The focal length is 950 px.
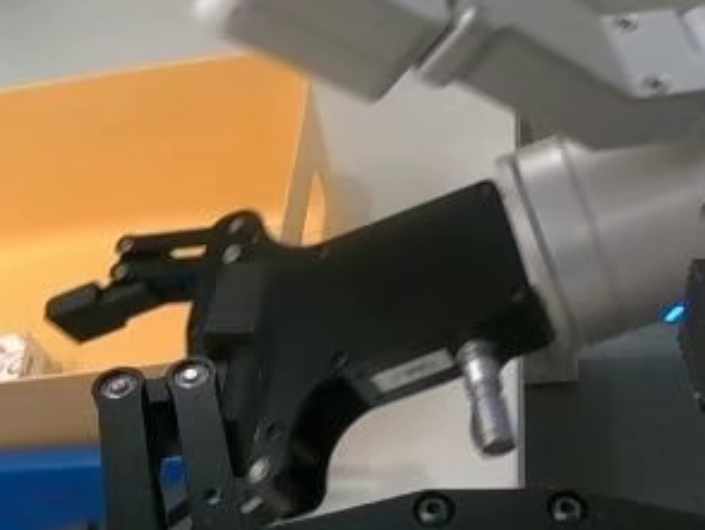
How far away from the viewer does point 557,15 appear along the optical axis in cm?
19.0

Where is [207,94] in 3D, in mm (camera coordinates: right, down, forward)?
(-72, -86, 475)

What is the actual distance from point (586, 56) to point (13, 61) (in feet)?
2.205

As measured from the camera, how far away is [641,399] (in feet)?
4.332

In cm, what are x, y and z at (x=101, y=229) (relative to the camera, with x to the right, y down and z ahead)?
(-14.3, -2.2, 55.8)

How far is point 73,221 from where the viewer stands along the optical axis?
557 mm

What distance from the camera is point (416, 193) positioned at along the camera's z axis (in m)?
0.557

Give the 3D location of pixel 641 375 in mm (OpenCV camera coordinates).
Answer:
(417, 159, 1343)

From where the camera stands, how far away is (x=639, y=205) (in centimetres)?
22.2

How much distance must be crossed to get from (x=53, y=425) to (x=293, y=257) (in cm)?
19.4

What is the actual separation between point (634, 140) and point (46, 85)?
0.357 m

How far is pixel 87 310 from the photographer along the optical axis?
0.306 metres

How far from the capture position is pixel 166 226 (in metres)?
0.551

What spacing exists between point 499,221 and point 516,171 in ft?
0.044

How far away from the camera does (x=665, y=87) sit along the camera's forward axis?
0.197 metres

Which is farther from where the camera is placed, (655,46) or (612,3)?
(612,3)

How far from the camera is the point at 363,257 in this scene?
0.251 meters

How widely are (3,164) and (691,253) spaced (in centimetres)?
41.2

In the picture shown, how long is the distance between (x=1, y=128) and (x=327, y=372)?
1.113ft
